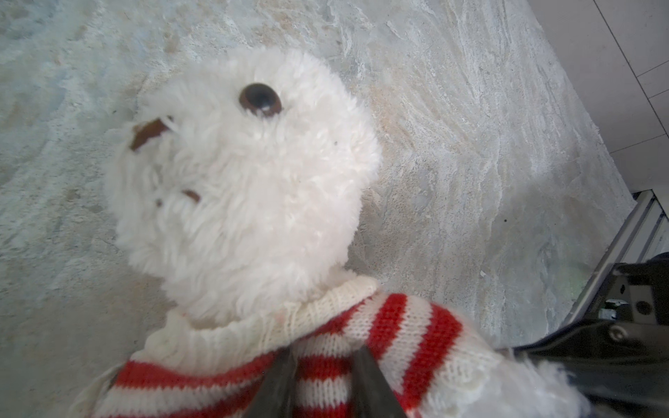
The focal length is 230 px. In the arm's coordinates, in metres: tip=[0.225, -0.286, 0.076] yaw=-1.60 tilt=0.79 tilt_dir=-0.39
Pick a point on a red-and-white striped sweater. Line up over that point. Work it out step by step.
Red-and-white striped sweater: at (398, 326)
Going straight down, the gripper lands at: (320, 357)
Error right in the image ≈ 0.020 m
Error up in the image ≈ 0.014 m
Image right, in the arm's axes = (cos(yaw), sin(yaw)) = (cos(-1.60), sin(-1.60)) = (-0.029, -1.000)
Image up, in the arm's axes = (-sin(yaw), cos(yaw)) = (1.000, -0.029)
Move = error right × image right + error up × image up = 0.020 × (-0.029, -1.000) + 0.014 × (1.000, -0.029) = (0.013, -0.020) m
Goal = tip + move = (0.225, -0.286) + (0.013, -0.020) = (0.238, -0.306) m
Distance to move = √(0.013² + (-0.020)²) = 0.024 m
Lined up before the move (within 0.02 m)? 0.024 ≥ 0.02, so no
